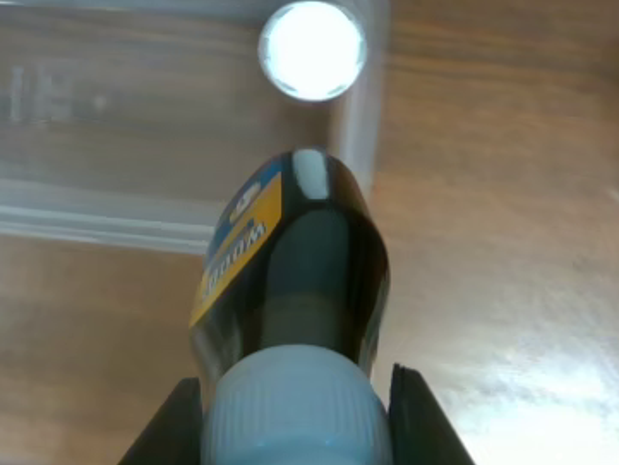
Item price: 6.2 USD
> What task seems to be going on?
Picking up or placing a bottle
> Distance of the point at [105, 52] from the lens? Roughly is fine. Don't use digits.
Thirty-three centimetres
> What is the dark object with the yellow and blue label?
It is a dark bottle with a light-coloured cap.
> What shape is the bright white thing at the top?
Round, like a circle
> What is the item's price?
6.2 USD
